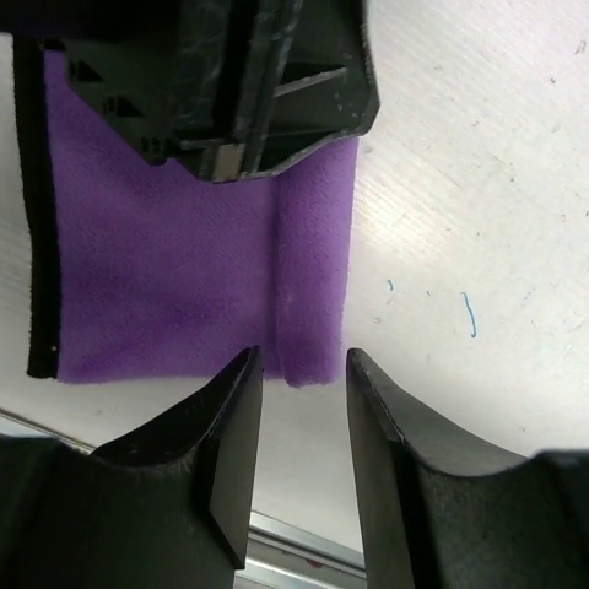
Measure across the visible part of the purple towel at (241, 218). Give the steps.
True size ≈ 11.3 cm
Edge pixels: (56, 217), (349, 220)
Size in pixels = √((349 − 56)² + (220 − 217)²) = 293 px
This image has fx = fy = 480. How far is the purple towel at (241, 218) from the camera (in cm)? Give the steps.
Depth = focal length × true size ÷ size in pixels = 480 × 11.3 ÷ 293 = 18.5 cm
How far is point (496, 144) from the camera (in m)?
0.223
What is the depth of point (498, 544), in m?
0.041
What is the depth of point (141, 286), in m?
0.192
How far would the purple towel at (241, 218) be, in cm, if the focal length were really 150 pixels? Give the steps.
Depth = focal length × true size ÷ size in pixels = 150 × 11.3 ÷ 293 = 5.8 cm
